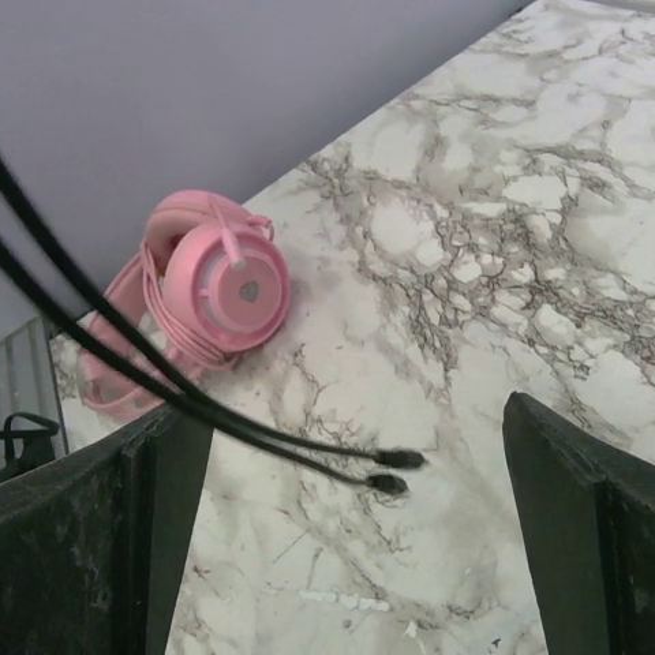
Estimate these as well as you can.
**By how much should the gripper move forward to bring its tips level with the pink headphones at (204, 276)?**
0.237 m.

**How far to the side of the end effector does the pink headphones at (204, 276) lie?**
For the pink headphones at (204, 276): 0.123 m to the left.

